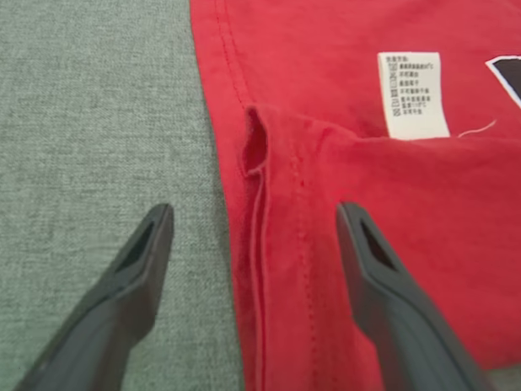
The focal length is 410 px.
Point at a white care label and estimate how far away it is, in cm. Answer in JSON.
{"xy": [408, 67], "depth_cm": 13.7}
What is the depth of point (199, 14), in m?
0.18
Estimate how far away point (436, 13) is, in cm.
22.2
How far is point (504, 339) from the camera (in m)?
0.12
